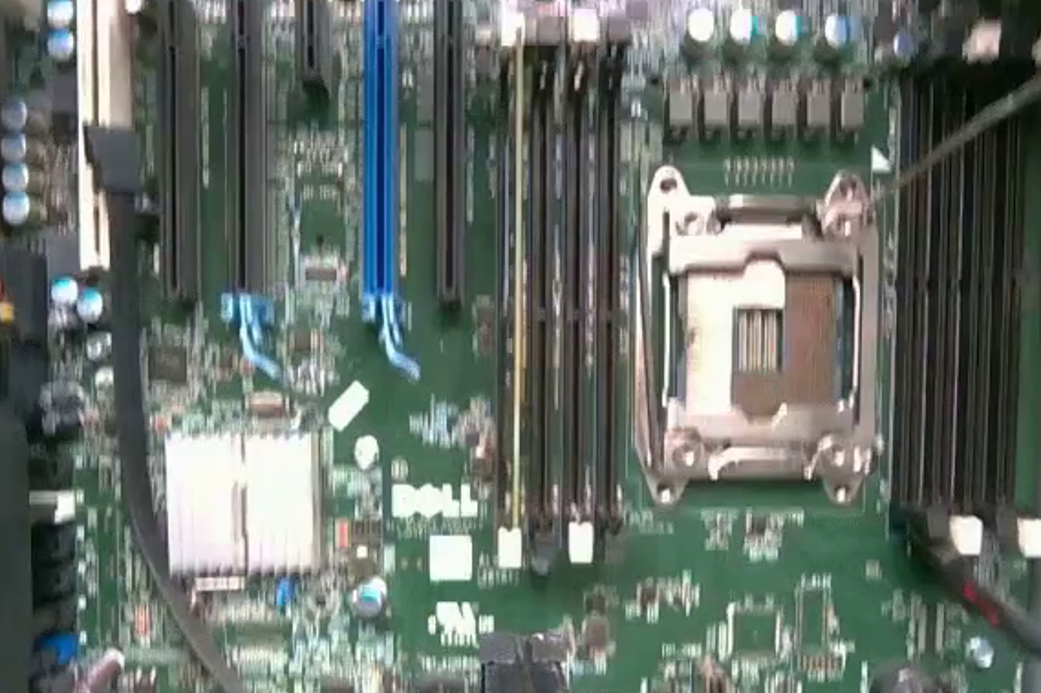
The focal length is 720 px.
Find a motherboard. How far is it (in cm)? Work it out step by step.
Position in the image: (549, 330)
Opposite edges: (46, 388), (1034, 388)
Size in pixels = 1034 − 46 = 988 px
Physical size ≈ 30.9 cm
Distance from the camera = focal length × physical size / size in pixels = 720 × 30.9 / 988 = 22.5 cm
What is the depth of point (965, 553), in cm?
21.1
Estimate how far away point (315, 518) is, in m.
0.221
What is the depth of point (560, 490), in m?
0.221
